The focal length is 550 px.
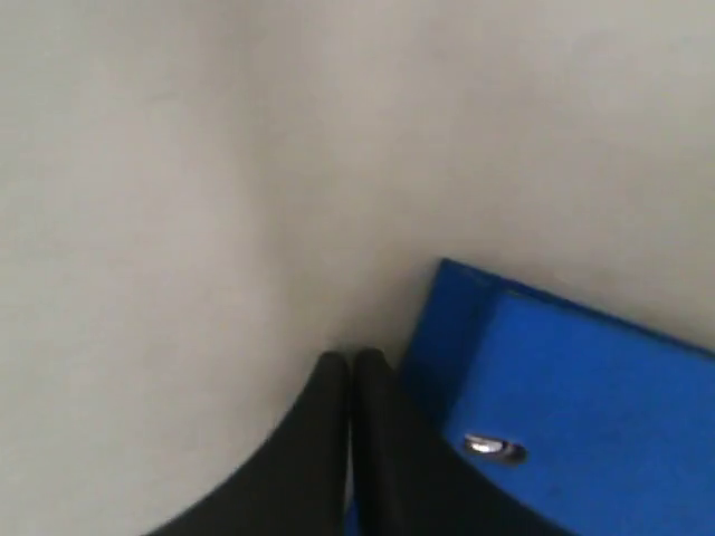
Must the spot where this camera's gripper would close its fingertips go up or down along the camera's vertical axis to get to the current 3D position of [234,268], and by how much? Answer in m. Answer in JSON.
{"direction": "up", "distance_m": 0.027}

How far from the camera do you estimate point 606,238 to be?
127mm

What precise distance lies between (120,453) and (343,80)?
3.65 inches

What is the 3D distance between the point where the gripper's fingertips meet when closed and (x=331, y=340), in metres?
0.01

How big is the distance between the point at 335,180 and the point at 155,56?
0.04 metres

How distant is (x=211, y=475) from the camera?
125 millimetres

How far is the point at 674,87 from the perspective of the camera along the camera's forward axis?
0.12 meters

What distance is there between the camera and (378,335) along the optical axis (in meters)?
0.12

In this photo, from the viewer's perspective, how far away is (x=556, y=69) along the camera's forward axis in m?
0.12

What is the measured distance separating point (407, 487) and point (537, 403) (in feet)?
0.12

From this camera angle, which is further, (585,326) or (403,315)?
(403,315)

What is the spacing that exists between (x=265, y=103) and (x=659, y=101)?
85 mm

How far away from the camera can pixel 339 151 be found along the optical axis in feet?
0.38

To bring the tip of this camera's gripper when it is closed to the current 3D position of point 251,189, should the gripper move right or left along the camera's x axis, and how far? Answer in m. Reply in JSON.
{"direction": "left", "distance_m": 0.021}

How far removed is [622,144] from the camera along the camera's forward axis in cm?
12.2

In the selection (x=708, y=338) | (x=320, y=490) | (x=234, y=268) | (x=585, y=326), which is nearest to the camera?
(x=320, y=490)

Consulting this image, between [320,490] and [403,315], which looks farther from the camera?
[403,315]

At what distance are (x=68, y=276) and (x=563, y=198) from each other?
10.6 centimetres

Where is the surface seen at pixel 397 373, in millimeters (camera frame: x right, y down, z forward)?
(9, 29, 125)

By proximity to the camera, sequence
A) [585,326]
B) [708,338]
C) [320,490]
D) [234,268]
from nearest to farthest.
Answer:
1. [320,490]
2. [585,326]
3. [234,268]
4. [708,338]

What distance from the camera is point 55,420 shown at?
0.12m

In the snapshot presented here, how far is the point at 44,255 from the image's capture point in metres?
0.11

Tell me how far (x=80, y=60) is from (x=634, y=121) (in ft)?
0.37

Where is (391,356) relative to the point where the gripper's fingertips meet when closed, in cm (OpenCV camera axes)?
(0.9, -0.7, 0.5)

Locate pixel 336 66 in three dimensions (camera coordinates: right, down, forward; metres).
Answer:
(-0.004, -0.036, 0.111)

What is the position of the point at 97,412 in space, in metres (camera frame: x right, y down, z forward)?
(-0.055, 0.035, 0.118)
